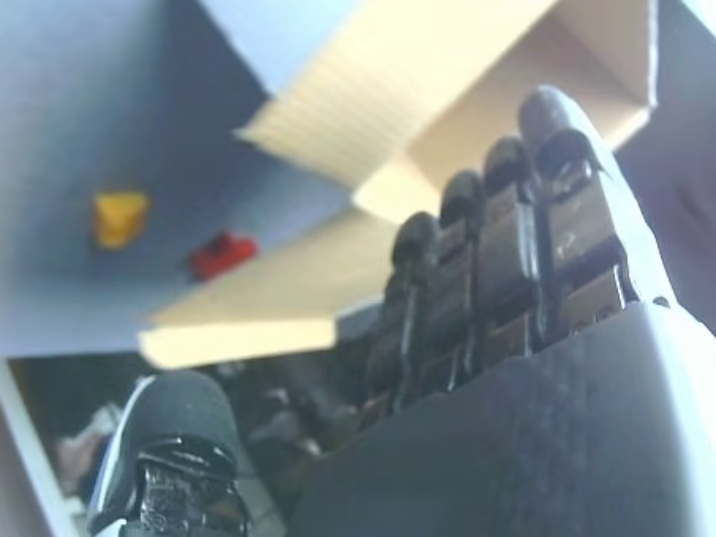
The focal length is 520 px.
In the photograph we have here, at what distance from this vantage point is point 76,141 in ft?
1.092

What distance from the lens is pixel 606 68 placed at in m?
0.324

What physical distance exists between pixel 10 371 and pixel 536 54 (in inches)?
28.10

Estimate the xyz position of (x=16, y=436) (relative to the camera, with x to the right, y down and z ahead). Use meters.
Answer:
(-0.400, 0.199, 0.641)

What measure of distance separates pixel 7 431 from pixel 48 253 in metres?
0.368

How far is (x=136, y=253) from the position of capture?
0.444m

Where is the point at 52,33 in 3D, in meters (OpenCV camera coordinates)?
(-0.148, -0.115, 0.277)

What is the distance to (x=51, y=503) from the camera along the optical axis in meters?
0.613

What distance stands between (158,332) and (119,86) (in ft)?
0.488

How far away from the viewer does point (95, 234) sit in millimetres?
403

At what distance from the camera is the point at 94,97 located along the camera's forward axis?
31.7 cm

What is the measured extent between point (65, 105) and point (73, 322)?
229 mm

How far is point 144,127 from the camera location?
350mm

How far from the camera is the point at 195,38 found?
12.57 inches

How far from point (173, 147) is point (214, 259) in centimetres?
13.3

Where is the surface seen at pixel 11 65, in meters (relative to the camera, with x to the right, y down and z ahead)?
(-0.169, -0.099, 0.279)

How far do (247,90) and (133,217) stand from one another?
0.119m

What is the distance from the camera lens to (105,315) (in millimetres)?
488
